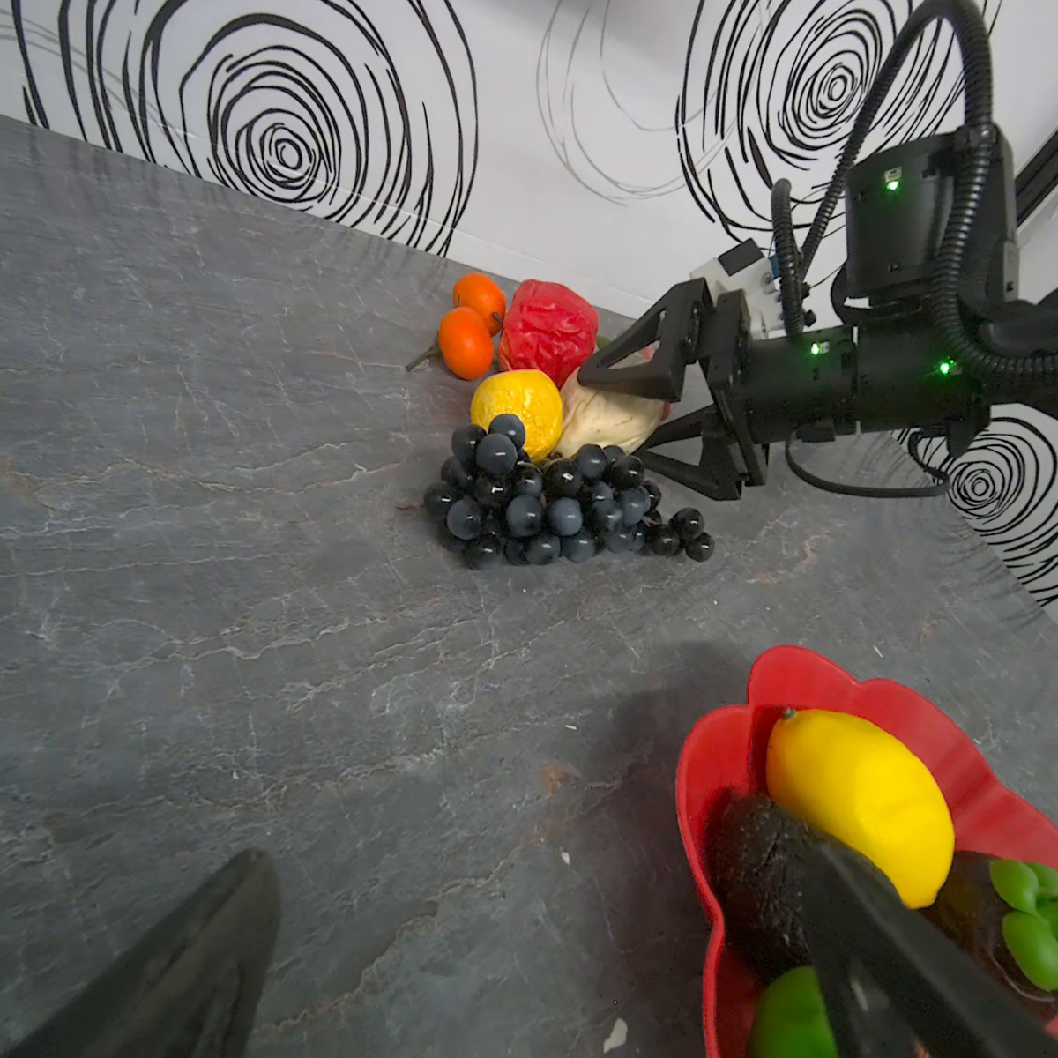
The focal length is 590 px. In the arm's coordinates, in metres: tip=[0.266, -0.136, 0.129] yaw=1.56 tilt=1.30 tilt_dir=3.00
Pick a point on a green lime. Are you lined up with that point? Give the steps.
Green lime: at (781, 1019)
Going straight down, the gripper lands at: (363, 1017)
Offset right in the image ≈ 0.111 m
Offset up in the image ≈ -0.002 m
Image right, in the arm's axes = (cos(yaw), sin(yaw)) = (cos(1.56), sin(1.56)) = (0.011, 1.000)
Image up, in the arm's axes = (-sin(yaw), cos(yaw)) = (-1.000, 0.011)
Move = offset right × image right + offset up × image up = 0.111 × (0.011, 1.000) + (-0.002) × (-1.000, 0.011) = (0.003, 0.111) m
New position = tip + move = (0.266, -0.136) + (0.003, 0.111) = (0.269, -0.025) m
Distance to move = √(0.003² + 0.111²) = 0.111 m
Lined up (within 0.02 m)? 0.111 ≥ 0.02, so no
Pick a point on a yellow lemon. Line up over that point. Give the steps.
Yellow lemon: at (845, 777)
Going straight down, the gripper lands at: (363, 1017)
Offset right in the image ≈ 0.167 m
Offset up in the image ≈ 0.076 m
Image right, in the arm's axes = (cos(yaw), sin(yaw)) = (cos(1.56), sin(1.56)) = (0.011, 1.000)
Image up, in the arm's axes = (-sin(yaw), cos(yaw)) = (-1.000, 0.011)
Move = offset right × image right + offset up × image up = 0.167 × (0.011, 1.000) + 0.076 × (-1.000, 0.011) = (-0.074, 0.168) m
New position = tip + move = (0.266, -0.136) + (-0.074, 0.168) = (0.192, 0.032) m
Distance to move = √((-0.074)² + 0.168²) = 0.184 m
Lined up before the move (within 0.02 m)? 0.184 ≥ 0.02, so no
